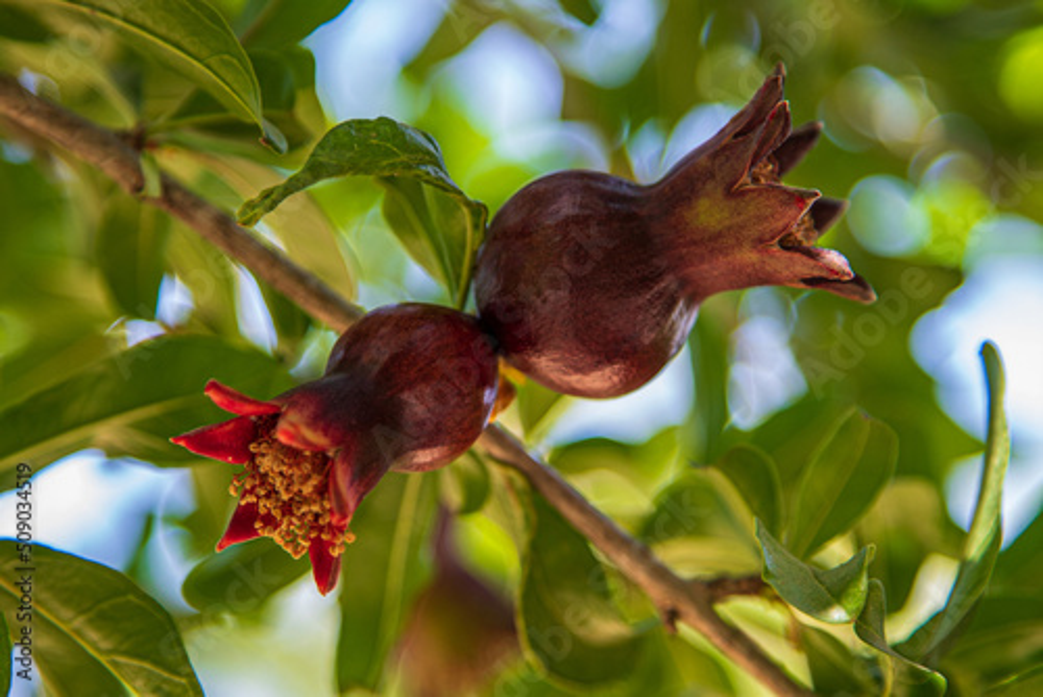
The pomegranate flower at (351, 428): how long? No need to be exact. Use a full sentence.
The longest side of the pomegranate flower at (351, 428) is approximately 5 centimetres.
At what distance from the camera does the young pomegranate at (651, 251) appear? No need to be exact. Use a full sentence.
Relative to the camera, the young pomegranate at (651, 251) sits at a depth of 21 centimetres.
Tell me how far into the scene the green leaf at (981, 526) sits, measured from the camera. No need to be exact. Use a full sentence.
Looking through the camera, the green leaf at (981, 526) is about 22 centimetres away.
